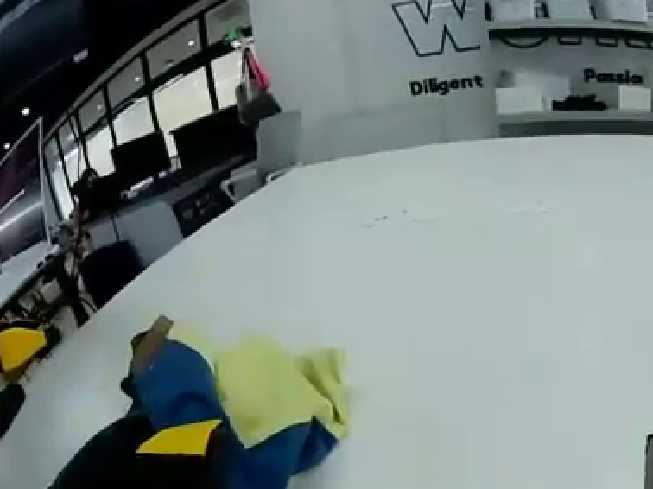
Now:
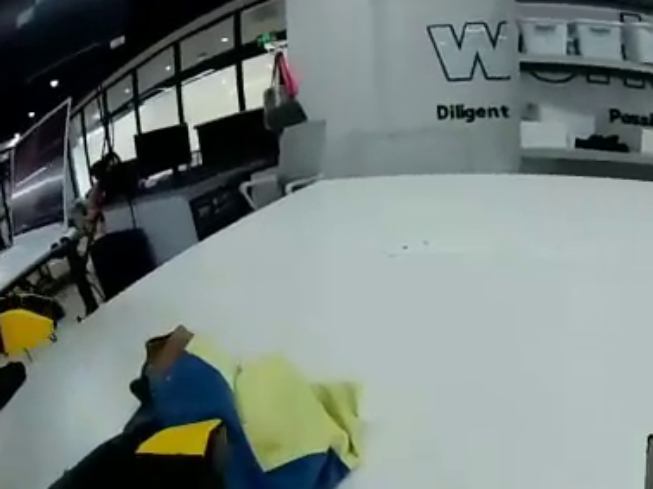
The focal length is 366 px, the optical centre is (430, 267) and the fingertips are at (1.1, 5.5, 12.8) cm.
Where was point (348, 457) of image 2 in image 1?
[333, 425]
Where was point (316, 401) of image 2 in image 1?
[299, 374]
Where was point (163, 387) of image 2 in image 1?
[145, 377]
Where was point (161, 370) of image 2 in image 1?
[143, 360]
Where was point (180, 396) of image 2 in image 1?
[162, 383]
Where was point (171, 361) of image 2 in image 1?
[152, 350]
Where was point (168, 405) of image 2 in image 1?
[151, 392]
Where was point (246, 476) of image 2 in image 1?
[232, 456]
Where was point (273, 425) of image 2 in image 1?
[255, 401]
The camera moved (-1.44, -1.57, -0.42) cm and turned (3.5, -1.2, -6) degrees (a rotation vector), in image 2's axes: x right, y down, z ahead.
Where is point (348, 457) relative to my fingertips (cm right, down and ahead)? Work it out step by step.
Match in image 1: (333, 425)
Lens distortion: significant, but it mostly cancels in the depth
Corrected for the turn = (333, 425) rotated by (-3.5, 1.2, 6) degrees = (321, 440)
Parallax in x = 321 - 348 = -27 px
Pixels from centre = 321 - 430 = -109 px
Depth = (focal length * move right - pixels from centre * move ahead) / parallax = (366 * (-1.44) - (-109) * (-0.42)) / (-27) = (-527.04 - 45.78) / (-27) = -572.82 / (-27) = 21.2 cm
Right of the camera ≈ -5.4 cm
Down from the camera ≈ 12.4 cm
From the fingertips = (right, down, depth) - fingertips = (-5.4, 12.4, 21.2) - (1.1, 5.5, 12.8) = (-6.5, 6.9, 8.4) cm
Between the fingers? no
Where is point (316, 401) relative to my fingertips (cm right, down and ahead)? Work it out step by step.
Match in image 1: (299, 374)
Lens distortion: too large to triangulate
Depth by eye ≈ 22.3 cm
Right of the camera ≈ -7.5 cm
Down from the camera ≈ 9.0 cm
From the fingertips = (right, down, depth) - fingertips = (-7.5, 9.0, 22.3) - (1.1, 5.5, 12.8) = (-8.6, 3.5, 9.5) cm
Between the fingers? no
